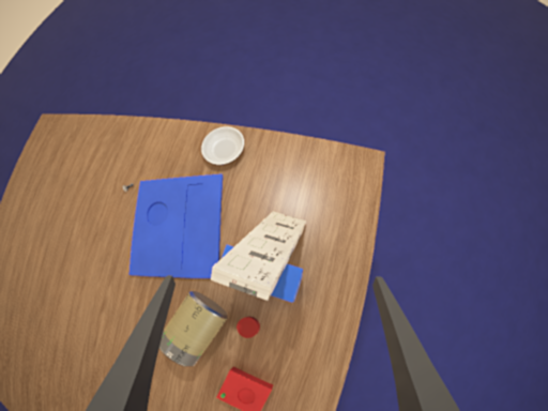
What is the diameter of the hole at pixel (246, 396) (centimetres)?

2.9

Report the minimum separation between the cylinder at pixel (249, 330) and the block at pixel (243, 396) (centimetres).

6.1

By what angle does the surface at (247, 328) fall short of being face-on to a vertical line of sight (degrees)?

0

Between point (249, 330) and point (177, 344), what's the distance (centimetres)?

11.7

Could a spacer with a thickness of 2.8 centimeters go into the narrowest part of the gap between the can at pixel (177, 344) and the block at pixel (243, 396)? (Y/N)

Y

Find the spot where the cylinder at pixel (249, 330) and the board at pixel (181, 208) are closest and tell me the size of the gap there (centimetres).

8.1

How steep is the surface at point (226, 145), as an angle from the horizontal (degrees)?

1

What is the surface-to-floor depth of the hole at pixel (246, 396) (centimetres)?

0.5

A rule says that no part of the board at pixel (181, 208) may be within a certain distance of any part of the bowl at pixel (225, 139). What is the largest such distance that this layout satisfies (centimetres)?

1.9

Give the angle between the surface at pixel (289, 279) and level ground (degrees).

0

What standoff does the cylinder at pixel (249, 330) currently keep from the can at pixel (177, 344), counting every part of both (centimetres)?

1.8

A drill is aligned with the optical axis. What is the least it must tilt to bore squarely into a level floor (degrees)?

20

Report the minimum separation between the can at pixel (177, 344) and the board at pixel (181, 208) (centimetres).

2.9

